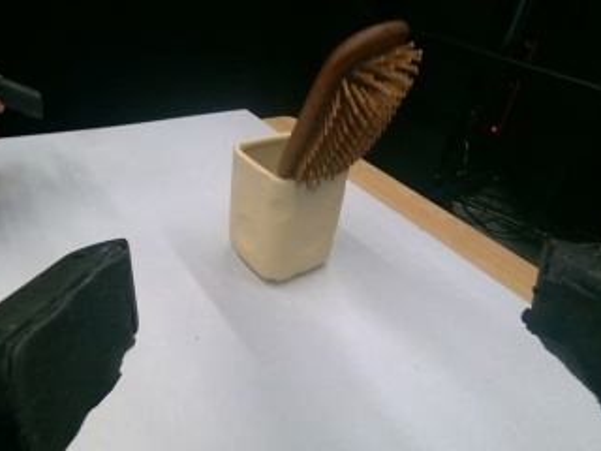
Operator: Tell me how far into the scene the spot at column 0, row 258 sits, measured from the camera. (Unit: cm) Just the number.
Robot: 35.4
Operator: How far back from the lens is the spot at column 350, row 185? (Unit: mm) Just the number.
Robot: 549
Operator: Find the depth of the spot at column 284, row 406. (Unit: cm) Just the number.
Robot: 28.0
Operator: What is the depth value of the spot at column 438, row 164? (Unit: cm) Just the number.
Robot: 168.6
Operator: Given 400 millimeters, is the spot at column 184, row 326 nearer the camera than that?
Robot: yes
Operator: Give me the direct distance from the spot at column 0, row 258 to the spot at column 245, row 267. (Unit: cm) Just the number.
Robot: 21.4
